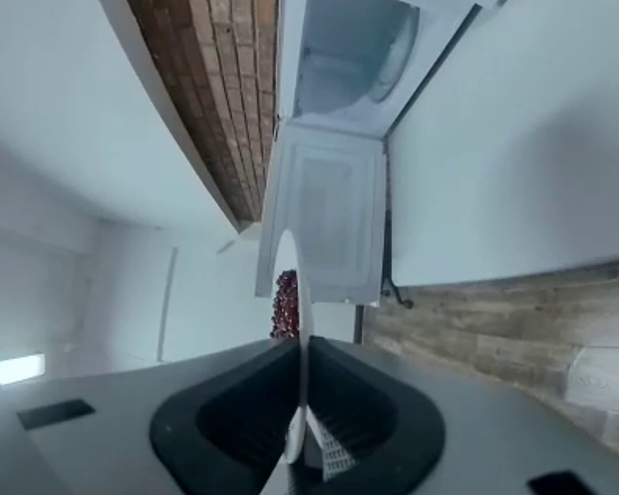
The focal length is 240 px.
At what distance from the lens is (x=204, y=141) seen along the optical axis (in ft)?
3.37

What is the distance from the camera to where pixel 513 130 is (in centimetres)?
17.4

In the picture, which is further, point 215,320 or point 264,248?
point 215,320

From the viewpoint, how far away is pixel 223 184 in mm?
1518

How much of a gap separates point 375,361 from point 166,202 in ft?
6.12

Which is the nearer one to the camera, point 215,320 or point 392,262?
point 392,262

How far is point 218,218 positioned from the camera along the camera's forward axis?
1.88 meters

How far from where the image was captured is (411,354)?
1.54 meters

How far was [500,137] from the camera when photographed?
0.19 m

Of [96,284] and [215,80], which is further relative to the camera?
[96,284]

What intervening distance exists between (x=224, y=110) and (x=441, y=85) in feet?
2.63

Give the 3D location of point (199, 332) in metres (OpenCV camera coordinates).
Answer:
(-1.124, 0.895, 2.281)

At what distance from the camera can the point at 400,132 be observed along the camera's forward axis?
431 mm

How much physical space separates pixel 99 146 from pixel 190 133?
17.30 inches

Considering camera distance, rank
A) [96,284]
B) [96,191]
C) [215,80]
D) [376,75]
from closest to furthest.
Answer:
[376,75] < [215,80] < [96,191] < [96,284]

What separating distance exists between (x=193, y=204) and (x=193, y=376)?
67.68 inches

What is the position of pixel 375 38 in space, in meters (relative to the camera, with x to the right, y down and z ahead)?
(0.160, -0.497, 0.433)

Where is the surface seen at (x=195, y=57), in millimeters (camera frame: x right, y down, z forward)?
(-357, -580, 556)

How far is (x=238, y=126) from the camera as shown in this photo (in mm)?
908

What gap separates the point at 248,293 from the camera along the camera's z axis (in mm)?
2397

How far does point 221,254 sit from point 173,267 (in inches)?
21.63

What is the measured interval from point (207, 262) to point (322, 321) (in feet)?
4.39

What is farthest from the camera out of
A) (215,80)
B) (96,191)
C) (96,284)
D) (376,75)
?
(96,284)
